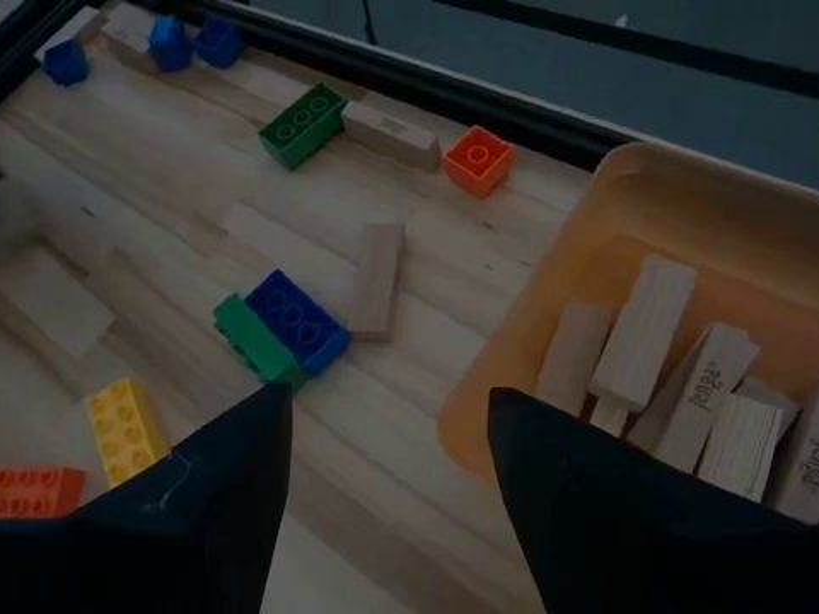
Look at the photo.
> When the orange tray at pixel (780,244) is dragged toward the photo's centre, which side of it leads, right or left?
left
> Counting items across the picture from one side, which side, left or right, should you count from for the yellow brick at pixel (132,444) to be counted before the wooden block at pixel (630,365)?
left
> For the green brick at pixel (307,125) and the wooden block at pixel (630,365) to be equally far from the camera by moving only the green brick at pixel (307,125), should the green brick at pixel (307,125) go away from the camera or toward the camera?
toward the camera
> Suppose this photo were printed on window glass so it reads correctly from indoors. Seen from indoors, is the yellow brick at pixel (132,444) to the right or left of the green brick at pixel (307,125)?
left
> Suppose the green brick at pixel (307,125) is moved to where the wooden block at pixel (630,365) now sits. Which way does it go in the image, right or left?
right
> Under the convention that brightness falls off with distance from the lens in a depth image, which object shows up more dimly, the green brick at pixel (307,125) or the wooden block at pixel (630,365)?
the green brick
